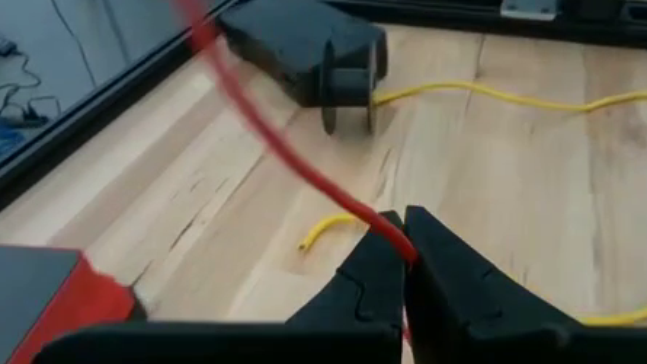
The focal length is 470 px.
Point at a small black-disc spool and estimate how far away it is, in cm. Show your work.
Location: (346, 83)
Edge pixels: (320, 87), (372, 89)
Size in pixels = sqrt((372 - 320)**2 + (89 - 87)**2) = 52 px
True size ~ 3.7 cm
Depth = focal length * true size / size in pixels = 470 * 3.7 / 52 = 33.4 cm
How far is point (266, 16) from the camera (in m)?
0.436
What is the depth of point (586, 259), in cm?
25.3
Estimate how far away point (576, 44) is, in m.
0.438
